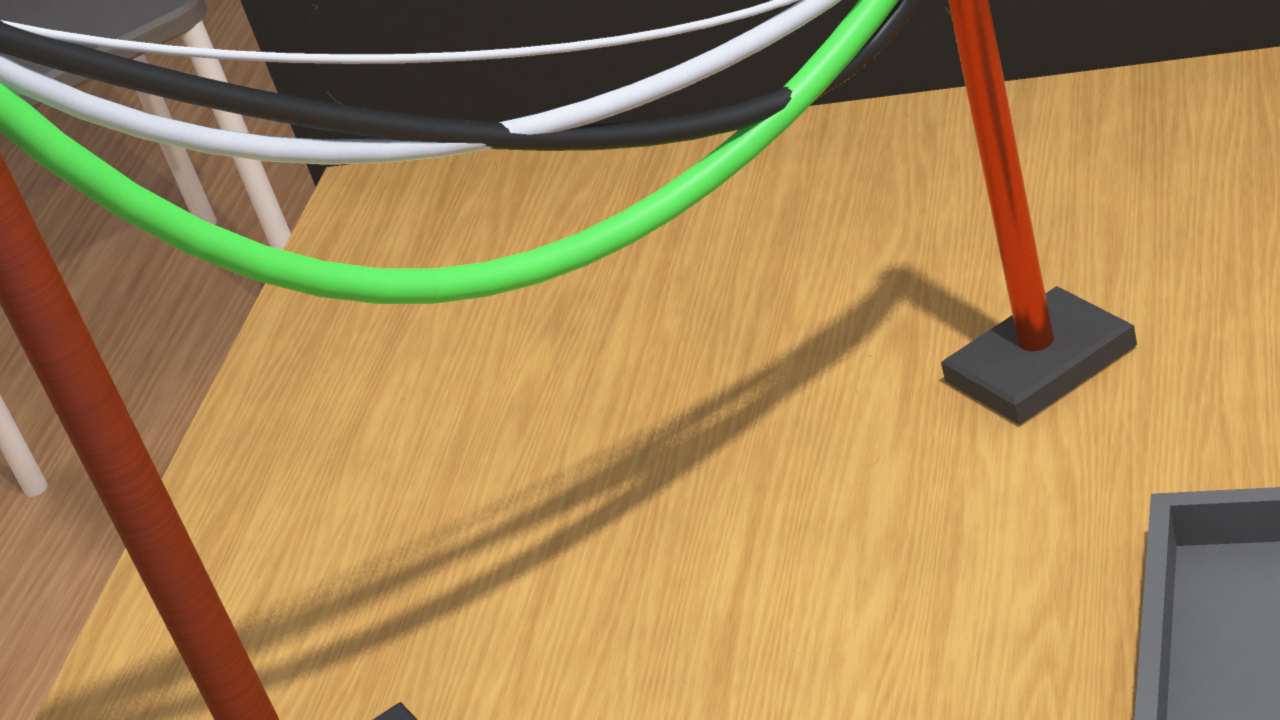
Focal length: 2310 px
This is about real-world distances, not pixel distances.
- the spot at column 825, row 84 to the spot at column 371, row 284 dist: 8 inches
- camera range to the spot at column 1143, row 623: 34 inches
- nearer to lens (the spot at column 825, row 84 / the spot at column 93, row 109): The spot at column 93, row 109
